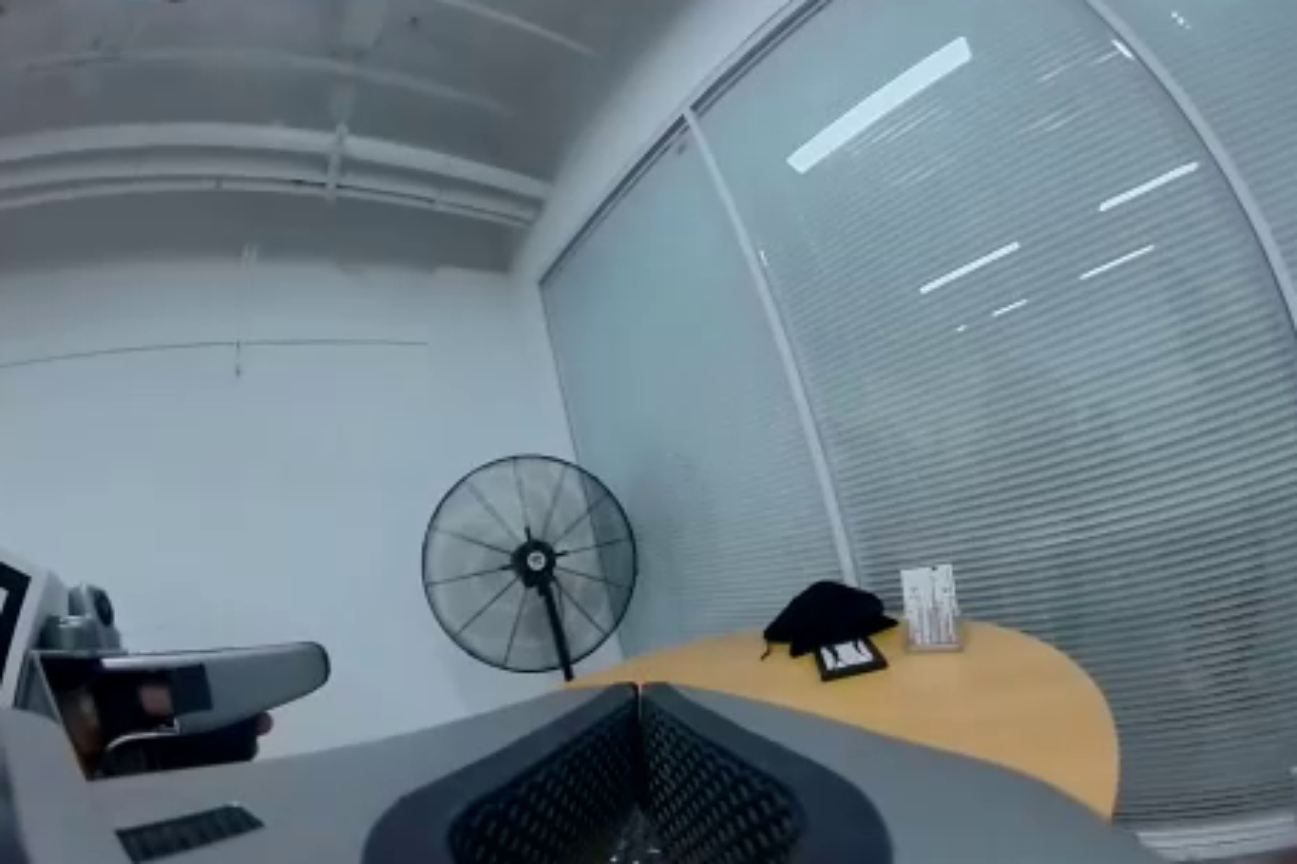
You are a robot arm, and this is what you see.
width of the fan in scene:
2.4 feet
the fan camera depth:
4.9 feet
